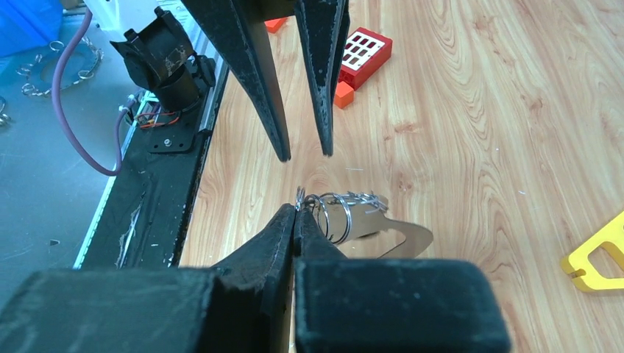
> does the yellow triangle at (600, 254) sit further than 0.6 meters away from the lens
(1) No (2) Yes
(1)
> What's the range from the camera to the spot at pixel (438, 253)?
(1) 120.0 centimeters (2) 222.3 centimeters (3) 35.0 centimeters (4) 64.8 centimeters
(3)
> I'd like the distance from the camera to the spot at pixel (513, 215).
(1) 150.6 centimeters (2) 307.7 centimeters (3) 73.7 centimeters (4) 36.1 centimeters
(4)
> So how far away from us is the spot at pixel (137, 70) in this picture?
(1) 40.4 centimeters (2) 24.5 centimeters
(1)
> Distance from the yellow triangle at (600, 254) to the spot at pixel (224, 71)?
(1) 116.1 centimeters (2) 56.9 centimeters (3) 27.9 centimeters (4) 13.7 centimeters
(2)
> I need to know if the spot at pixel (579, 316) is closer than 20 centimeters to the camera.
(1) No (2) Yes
(1)
